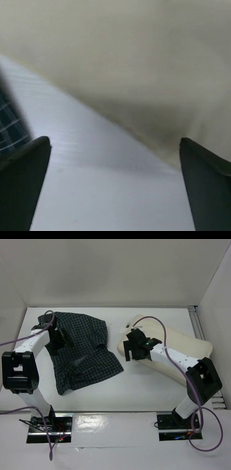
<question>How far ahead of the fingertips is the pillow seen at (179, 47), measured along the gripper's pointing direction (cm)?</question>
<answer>~9.2 cm.</answer>
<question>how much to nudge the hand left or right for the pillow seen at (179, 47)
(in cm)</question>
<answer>Right: 5.3 cm.</answer>
